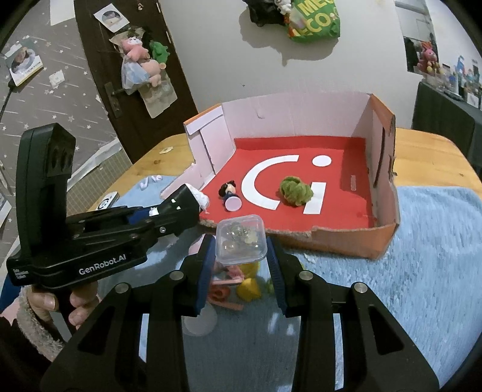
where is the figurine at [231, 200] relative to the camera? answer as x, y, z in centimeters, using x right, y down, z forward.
(-1.0, 1.1, 23.6)

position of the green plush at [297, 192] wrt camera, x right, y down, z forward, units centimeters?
(6.7, 0.0, 20.9)

